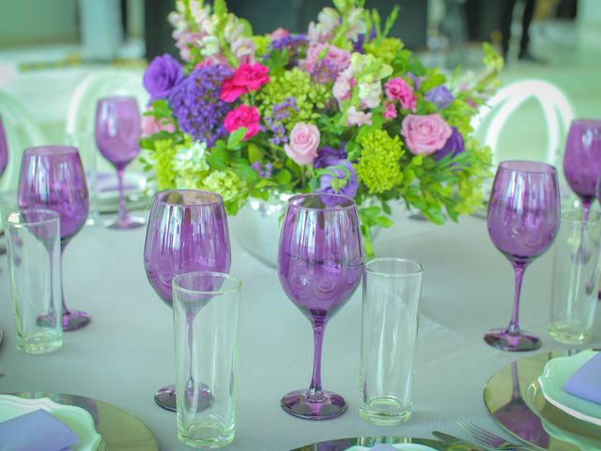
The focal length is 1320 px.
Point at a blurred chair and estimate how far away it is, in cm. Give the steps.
Pixel: (514, 101)
Edges: (473, 118), (573, 113)
Size in pixels = √((573 - 473)² + (118 - 113)²) = 100 px
Real size ≈ 36.0 cm
Distance from the camera = focal length × real size / size in pixels = 1320 × 36.0 / 100 = 475.2 cm
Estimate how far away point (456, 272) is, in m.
3.163
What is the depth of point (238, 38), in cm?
302.6
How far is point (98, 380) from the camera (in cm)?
251.5
